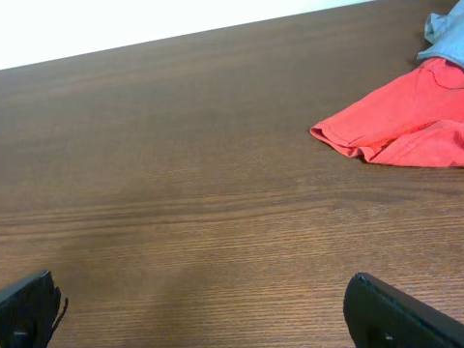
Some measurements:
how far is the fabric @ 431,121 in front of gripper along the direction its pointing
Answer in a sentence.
The fabric @ 431,121 lies ahead of the gripper tips, along the gripper axis, by 227 mm.

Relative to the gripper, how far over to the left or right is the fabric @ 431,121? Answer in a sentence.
Laterally, the fabric @ 431,121 lies away from the gripper tips by 225 mm right.

